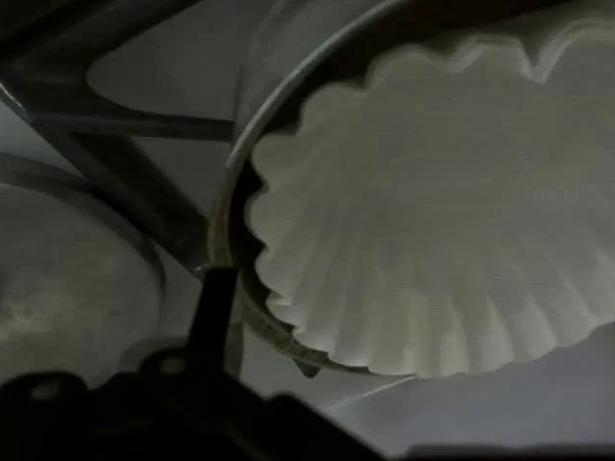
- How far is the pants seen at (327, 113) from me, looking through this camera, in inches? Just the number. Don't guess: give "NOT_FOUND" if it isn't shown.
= NOT_FOUND
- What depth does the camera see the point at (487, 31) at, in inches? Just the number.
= 6.4
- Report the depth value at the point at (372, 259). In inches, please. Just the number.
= 9.0
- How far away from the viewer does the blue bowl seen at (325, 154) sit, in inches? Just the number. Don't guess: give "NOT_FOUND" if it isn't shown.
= NOT_FOUND
